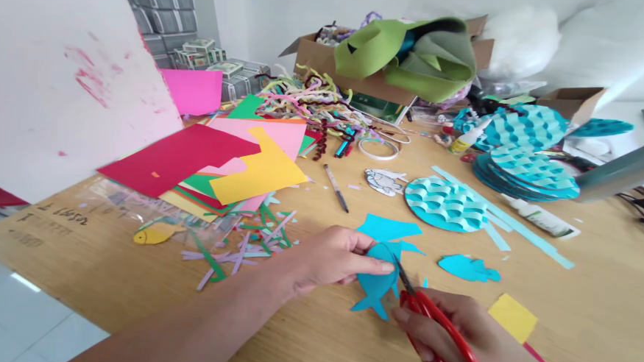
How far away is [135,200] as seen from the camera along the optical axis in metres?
0.316

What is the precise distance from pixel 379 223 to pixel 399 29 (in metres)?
0.415

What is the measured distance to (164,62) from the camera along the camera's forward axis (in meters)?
0.603

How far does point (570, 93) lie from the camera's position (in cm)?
69.4

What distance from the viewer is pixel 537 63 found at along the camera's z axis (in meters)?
0.666

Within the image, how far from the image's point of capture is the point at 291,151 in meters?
0.435

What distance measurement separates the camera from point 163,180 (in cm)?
34.7

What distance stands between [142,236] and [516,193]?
631mm

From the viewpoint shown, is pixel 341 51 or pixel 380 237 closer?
pixel 380 237

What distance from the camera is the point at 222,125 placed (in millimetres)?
464

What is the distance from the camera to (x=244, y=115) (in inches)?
19.27

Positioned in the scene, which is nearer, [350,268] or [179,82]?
[350,268]

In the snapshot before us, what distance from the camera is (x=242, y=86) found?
1.797ft

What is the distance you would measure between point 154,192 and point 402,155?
0.476m

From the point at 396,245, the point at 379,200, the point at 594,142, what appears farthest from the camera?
the point at 594,142

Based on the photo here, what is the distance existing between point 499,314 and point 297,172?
1.171 ft

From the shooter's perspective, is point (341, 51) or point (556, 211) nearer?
point (341, 51)

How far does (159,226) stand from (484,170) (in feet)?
1.962

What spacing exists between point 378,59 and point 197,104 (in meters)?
0.470

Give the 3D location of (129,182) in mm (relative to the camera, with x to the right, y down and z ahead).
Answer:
(-297, 3, 334)

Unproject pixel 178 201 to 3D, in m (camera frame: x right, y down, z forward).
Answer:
(-0.214, 0.039, 0.329)

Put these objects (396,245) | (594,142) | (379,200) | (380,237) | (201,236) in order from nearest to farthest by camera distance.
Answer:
1. (396,245)
2. (201,236)
3. (380,237)
4. (379,200)
5. (594,142)

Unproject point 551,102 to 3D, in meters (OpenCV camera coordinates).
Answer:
(0.673, -0.308, 0.714)
